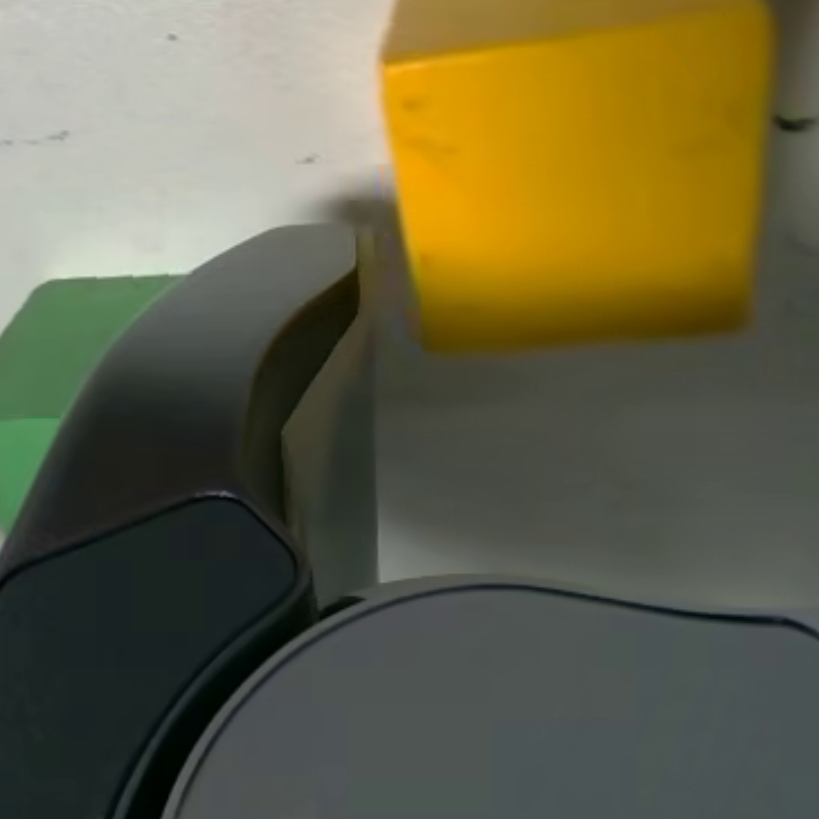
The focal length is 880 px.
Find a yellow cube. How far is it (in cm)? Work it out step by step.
Pixel: (572, 142)
Edge pixels: (390, 156), (769, 125)
Size in pixels = √((769 - 390)² + (156 - 125)²) = 380 px
True size ≈ 4.2 cm
Distance from the camera = focal length × true size / size in pixels = 880 × 4.2 / 380 = 9.7 cm
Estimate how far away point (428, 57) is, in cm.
9.7
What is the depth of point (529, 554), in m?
0.196
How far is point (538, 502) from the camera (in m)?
0.186
